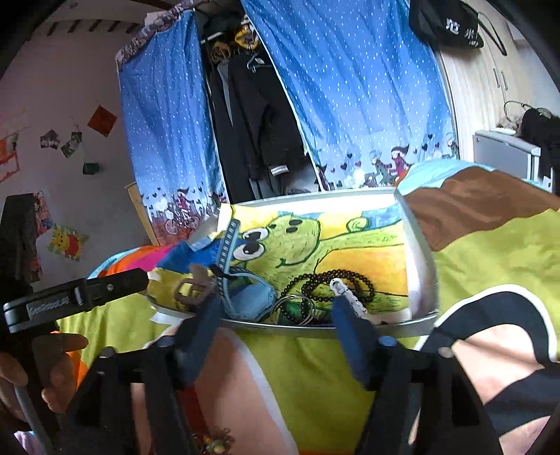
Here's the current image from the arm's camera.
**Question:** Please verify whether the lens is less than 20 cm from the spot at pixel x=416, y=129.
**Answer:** no

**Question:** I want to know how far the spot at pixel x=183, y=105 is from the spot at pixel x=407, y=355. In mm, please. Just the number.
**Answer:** 1094

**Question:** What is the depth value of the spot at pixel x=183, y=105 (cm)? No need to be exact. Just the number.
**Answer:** 78

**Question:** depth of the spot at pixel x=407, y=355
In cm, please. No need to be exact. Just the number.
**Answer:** 6

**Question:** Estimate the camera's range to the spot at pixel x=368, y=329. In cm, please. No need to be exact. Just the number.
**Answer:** 8

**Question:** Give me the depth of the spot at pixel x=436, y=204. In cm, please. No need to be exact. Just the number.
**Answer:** 27

